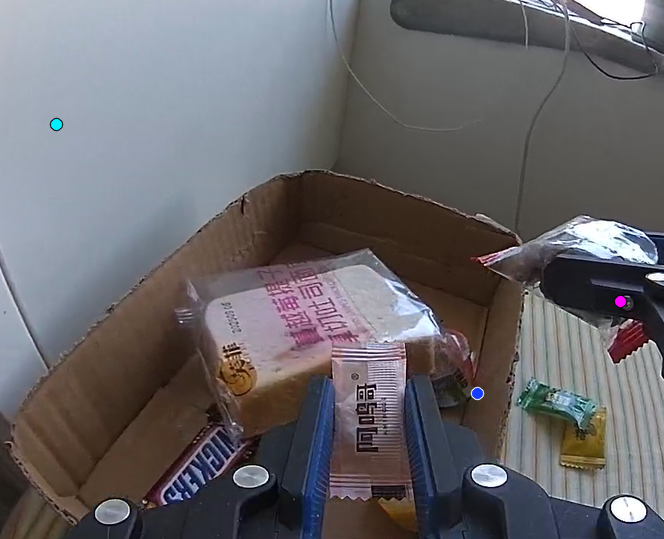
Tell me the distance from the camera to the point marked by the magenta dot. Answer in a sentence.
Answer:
From the viewpoint of this photo, the point marked by the magenta dot is 5.0 inches away.
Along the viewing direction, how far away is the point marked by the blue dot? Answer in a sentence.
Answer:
The picture puts the point marked by the blue dot at a depth of 9.0 inches.
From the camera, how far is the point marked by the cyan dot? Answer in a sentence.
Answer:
The camera's distance to the point marked by the cyan dot comes out to 6.5 inches.
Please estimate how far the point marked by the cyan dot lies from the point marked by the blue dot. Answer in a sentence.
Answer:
The point marked by the blue dot lies at a distance from the point marked by the cyan dot of about 9.6 inches.
